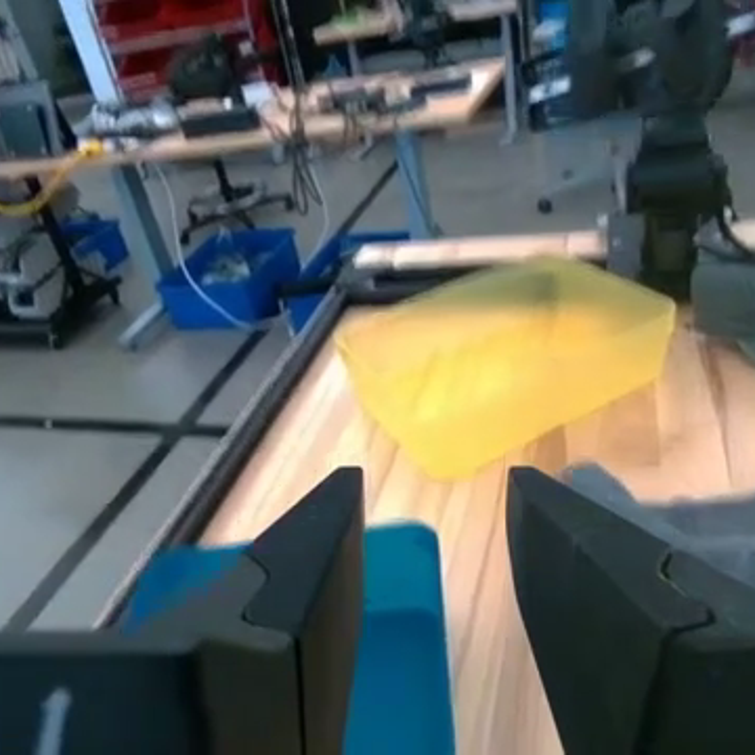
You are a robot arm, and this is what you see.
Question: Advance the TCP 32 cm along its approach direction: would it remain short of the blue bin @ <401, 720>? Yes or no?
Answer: No.

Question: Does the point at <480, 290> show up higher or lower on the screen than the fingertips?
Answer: Higher.

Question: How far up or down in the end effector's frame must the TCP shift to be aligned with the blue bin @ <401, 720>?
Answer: 25.4 cm down.

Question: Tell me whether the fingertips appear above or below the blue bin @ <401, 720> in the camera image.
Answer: Above.

